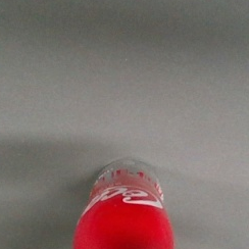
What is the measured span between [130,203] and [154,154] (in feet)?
0.376

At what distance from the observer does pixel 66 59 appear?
0.287m

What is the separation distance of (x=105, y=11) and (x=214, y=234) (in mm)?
185

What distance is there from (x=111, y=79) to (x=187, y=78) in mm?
55

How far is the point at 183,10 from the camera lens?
28.5cm

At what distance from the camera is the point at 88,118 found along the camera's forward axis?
29.0 cm

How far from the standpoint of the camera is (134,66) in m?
0.288

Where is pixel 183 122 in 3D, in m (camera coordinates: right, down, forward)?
(0.044, -0.001, 0.292)

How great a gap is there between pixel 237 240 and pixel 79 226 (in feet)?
0.551

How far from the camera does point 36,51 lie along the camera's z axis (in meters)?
0.286

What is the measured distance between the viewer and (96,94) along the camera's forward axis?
0.289 metres

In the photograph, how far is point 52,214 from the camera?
0.296 m

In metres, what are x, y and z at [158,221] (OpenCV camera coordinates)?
(0.016, 0.045, 0.177)

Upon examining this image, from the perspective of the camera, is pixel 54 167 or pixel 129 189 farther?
pixel 54 167

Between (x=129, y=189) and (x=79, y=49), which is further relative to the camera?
(x=79, y=49)

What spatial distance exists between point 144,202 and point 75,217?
0.125 meters

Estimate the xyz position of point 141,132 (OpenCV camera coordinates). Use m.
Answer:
(0.013, 0.006, 0.292)

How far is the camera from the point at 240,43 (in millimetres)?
288

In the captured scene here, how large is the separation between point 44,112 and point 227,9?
0.491 ft

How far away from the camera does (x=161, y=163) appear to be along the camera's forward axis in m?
0.294

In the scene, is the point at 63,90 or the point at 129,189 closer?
the point at 129,189
